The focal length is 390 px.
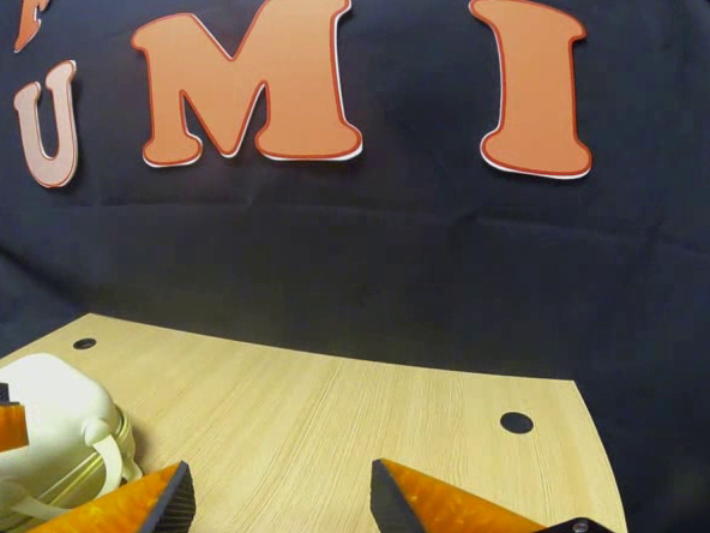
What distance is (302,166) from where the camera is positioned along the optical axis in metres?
0.535

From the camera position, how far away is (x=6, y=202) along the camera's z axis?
659mm

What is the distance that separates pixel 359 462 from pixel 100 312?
718mm

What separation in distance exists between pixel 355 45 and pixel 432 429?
60.7 centimetres

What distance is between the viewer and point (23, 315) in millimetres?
771

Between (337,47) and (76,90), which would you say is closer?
(337,47)

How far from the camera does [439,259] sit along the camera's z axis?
56.2cm

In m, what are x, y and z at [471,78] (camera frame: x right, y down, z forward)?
(0.167, -0.281, 0.441)

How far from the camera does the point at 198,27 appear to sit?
1.495ft

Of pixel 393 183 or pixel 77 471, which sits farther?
pixel 393 183

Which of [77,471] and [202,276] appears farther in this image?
[202,276]

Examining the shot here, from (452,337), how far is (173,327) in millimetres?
549

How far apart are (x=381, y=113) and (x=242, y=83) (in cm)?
20.4

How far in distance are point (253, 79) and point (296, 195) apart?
20.7 cm

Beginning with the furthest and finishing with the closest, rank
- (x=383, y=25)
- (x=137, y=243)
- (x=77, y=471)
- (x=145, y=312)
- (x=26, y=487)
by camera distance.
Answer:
(x=145, y=312) > (x=137, y=243) > (x=383, y=25) > (x=77, y=471) > (x=26, y=487)

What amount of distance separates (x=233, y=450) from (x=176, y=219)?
43.6cm

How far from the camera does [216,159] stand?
550 mm

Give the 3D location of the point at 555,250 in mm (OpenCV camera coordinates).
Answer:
(298, -34, 516)

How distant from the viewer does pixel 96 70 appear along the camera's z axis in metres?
0.503

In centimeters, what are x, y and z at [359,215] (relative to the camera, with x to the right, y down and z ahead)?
(0.8, -8.3, 55.5)

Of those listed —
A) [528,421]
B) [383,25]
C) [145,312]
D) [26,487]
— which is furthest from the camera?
[145,312]

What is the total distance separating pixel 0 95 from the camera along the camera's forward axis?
545 millimetres

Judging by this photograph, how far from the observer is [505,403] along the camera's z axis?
1.831ft
